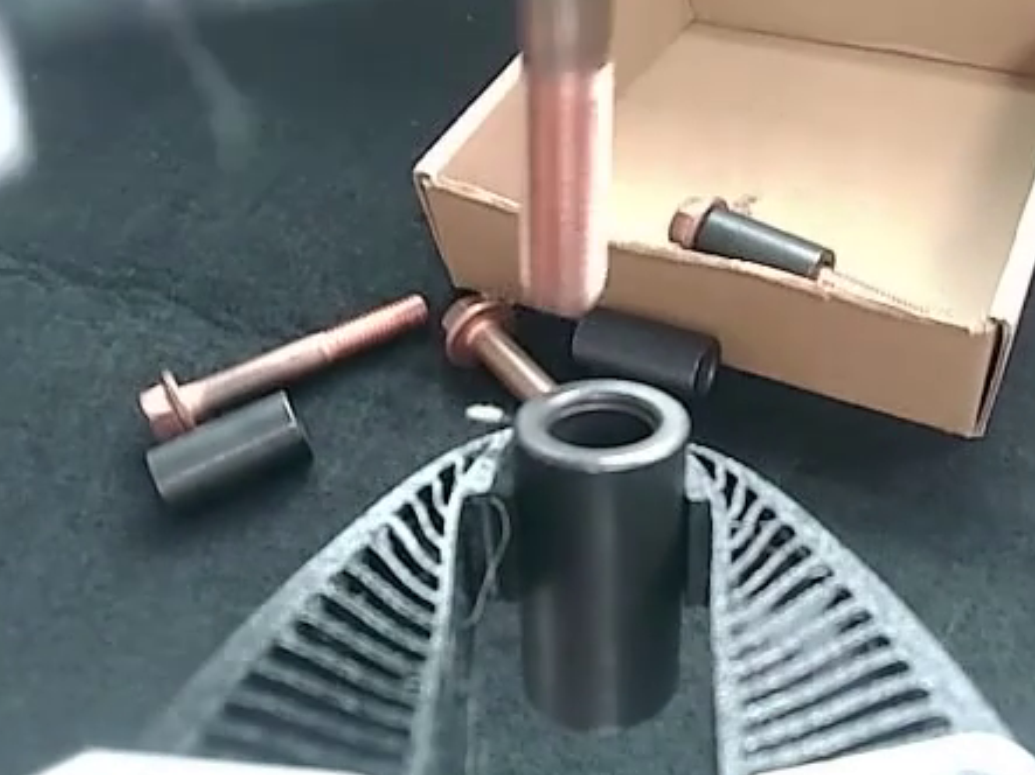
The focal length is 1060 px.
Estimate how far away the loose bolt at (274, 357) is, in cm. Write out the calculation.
Physical span: about 7.8 cm
Opposite edges: (146, 414), (417, 295)
Span in the image = sqrt((417 - 146)^2 + (414 - 295)^2) = 296 px
Distance from the camera = focal length * physical span / span in the image = 1060 * 7.8 / 296 = 27.9 cm
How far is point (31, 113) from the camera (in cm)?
45.1
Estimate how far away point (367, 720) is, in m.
0.09
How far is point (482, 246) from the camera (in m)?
0.30
